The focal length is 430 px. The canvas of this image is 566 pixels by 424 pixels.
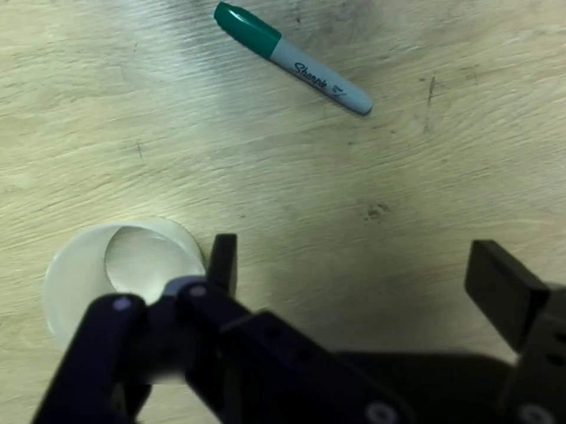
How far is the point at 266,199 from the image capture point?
1.192 feet

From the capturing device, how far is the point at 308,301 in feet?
1.263

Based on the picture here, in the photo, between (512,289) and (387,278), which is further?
(387,278)

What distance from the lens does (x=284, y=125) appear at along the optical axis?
1.152 ft

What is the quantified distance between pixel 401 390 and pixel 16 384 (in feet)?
1.382

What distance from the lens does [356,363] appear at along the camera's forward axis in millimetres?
90

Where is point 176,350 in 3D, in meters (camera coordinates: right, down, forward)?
(-0.028, 0.037, 0.114)

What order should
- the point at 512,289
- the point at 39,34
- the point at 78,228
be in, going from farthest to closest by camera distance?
the point at 78,228 > the point at 39,34 > the point at 512,289

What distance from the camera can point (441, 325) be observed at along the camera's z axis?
0.396 meters

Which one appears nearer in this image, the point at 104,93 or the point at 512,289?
the point at 512,289

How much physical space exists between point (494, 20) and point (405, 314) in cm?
25.1

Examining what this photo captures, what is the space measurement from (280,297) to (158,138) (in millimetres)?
172

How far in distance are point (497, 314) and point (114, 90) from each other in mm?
309

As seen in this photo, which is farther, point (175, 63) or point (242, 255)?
point (242, 255)

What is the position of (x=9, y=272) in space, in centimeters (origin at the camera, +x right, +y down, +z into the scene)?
(-23.7, 5.3, 36.4)

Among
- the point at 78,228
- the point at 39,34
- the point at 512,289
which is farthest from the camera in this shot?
the point at 78,228

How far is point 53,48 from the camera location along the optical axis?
1.072 feet

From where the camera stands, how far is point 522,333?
0.426ft

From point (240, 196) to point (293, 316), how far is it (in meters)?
0.119

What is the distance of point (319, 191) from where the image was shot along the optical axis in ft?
1.196

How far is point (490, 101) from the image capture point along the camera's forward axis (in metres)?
0.357

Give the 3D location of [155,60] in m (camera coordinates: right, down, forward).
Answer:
(-0.100, -0.118, 0.334)

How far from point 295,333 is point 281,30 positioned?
294 millimetres
